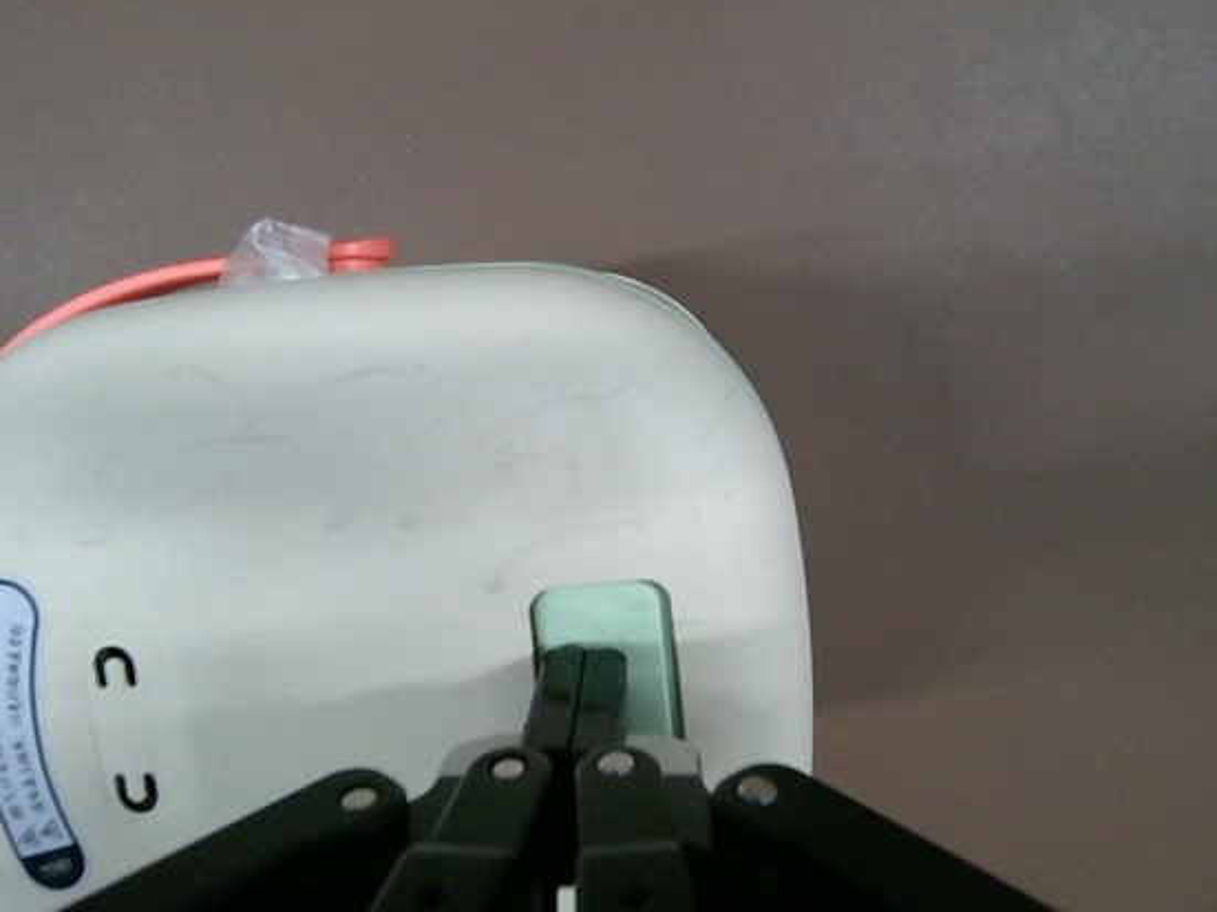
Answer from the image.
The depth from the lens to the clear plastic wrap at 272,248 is 17 cm.
